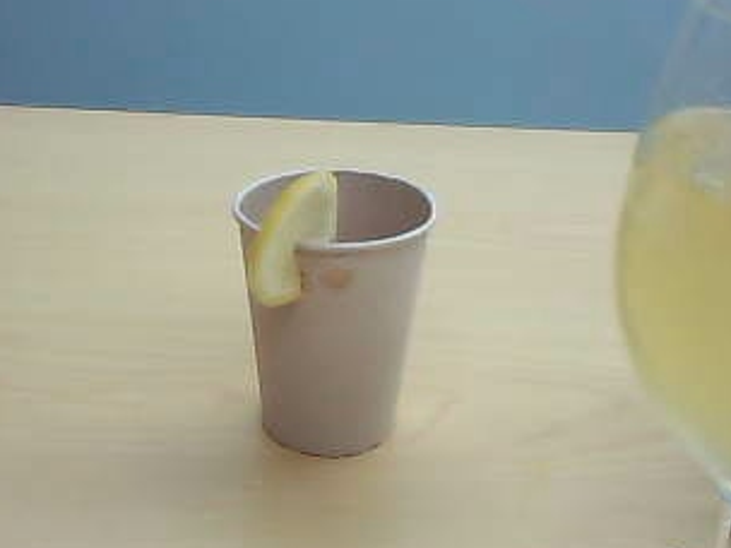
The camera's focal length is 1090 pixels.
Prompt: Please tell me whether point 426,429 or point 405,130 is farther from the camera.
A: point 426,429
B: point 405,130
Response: B

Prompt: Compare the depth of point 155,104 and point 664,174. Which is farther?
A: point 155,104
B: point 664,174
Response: A

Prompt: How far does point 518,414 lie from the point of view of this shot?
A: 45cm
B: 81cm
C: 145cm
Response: A

